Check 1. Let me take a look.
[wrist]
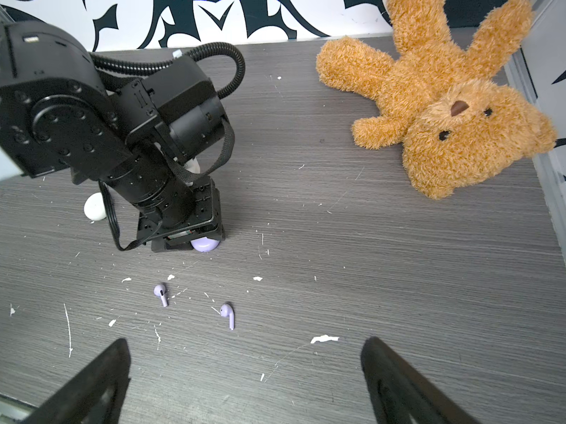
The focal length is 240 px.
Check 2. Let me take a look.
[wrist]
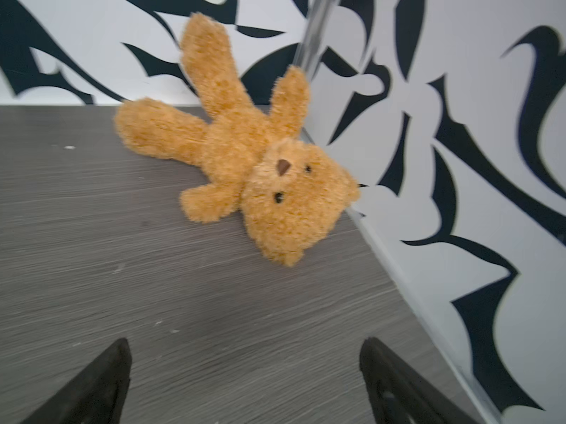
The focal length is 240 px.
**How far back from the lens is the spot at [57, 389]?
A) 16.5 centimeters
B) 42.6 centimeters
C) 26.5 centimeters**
A

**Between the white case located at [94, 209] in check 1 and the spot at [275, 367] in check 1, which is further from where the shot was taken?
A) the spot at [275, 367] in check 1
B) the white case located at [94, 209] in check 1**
B

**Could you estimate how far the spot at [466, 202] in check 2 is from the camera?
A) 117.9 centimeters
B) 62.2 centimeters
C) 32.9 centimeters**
C

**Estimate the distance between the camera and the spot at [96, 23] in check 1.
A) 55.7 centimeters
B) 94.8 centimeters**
A

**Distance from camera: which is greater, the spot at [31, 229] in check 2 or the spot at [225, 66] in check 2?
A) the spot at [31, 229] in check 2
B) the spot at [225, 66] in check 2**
B

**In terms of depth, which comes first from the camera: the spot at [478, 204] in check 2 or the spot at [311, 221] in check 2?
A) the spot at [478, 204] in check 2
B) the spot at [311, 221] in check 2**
B

